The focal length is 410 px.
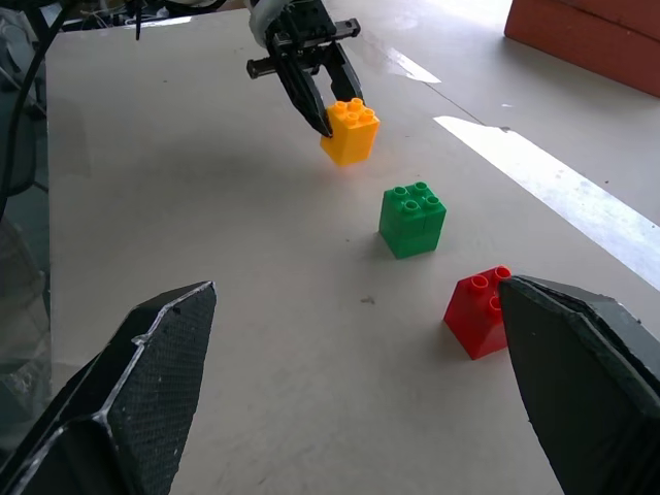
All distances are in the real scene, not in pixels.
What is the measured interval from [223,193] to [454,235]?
179 mm

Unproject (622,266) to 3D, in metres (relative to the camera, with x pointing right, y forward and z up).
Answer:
(0.196, 0.263, -0.013)

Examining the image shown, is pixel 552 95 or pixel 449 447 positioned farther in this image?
pixel 552 95

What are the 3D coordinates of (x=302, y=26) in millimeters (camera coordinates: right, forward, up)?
(-16, 309, 170)

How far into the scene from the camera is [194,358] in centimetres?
8.6

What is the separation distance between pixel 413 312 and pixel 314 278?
0.065 metres

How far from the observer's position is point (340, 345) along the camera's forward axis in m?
0.226

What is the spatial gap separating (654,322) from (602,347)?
0.225 m

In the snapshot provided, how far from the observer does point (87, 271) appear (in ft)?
0.880

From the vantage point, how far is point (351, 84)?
33.2cm

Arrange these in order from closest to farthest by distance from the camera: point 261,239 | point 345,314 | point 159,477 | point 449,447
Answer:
point 159,477, point 449,447, point 345,314, point 261,239

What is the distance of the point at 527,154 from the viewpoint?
0.354 metres

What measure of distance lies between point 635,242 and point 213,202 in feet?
1.002

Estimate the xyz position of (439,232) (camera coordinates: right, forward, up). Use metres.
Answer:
(0.076, 0.264, 0.010)

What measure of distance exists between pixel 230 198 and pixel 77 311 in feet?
0.430

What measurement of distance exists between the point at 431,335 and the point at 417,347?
0.038ft

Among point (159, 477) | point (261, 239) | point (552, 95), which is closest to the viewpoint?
point (159, 477)

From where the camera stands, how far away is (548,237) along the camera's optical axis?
11.10 inches

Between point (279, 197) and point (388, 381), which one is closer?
point (388, 381)

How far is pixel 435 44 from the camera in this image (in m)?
0.531

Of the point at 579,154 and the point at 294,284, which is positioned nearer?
the point at 294,284

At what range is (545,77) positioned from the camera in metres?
0.458

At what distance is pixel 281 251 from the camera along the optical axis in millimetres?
278
